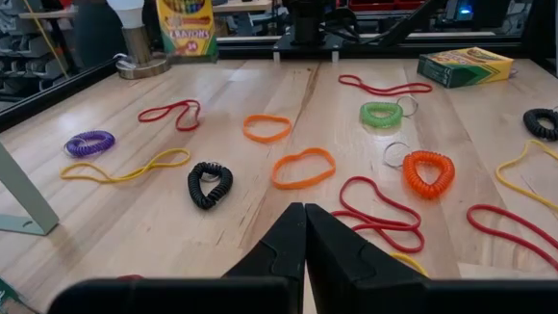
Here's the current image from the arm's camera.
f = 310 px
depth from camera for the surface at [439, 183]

9.9 inches

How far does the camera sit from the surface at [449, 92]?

16.3 inches

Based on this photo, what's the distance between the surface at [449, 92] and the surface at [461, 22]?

145.4 inches

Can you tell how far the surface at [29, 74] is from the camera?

95.8 inches

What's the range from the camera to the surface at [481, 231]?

8.5 inches

